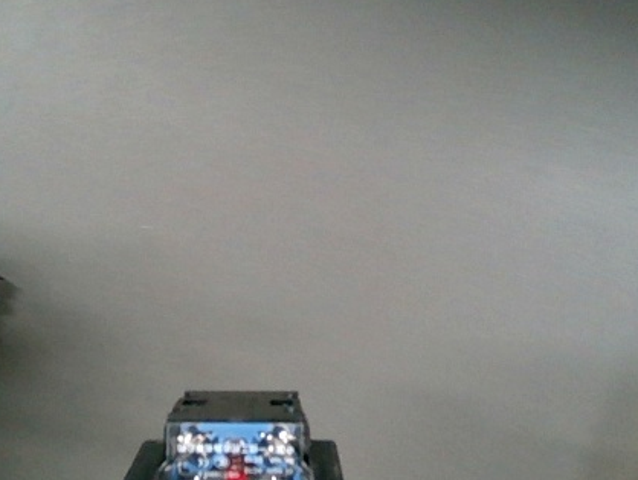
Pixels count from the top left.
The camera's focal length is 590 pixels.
Input: whats closer to the camera the black-blue button at pixel 234,470 or pixel 87,223
[1] pixel 87,223
[2] the black-blue button at pixel 234,470
Output: 2
Input: I need the actual distance from pixel 273,106 to pixel 87,223, not the on-screen one.
[1] 4.7 cm
[2] 13.0 cm
[3] 7.8 cm
Output: 2
Input: Depth of pixel 130,324 from the viewer?
[1] 21.7 cm
[2] 34.8 cm
[3] 55.9 cm
[4] 13.5 cm
Output: 2
Input: Can you tell if pixel 93,252 is more than 50 cm away from the camera?
[1] Yes
[2] No
Output: 2
Input: In this picture, how far from the camera is pixel 273,106?
[1] 18.7 cm
[2] 33.6 cm
Output: 2
Input: Check whether the distance from the camera to pixel 359,63 exceeds 20 cm.
[1] No
[2] Yes
Output: 2
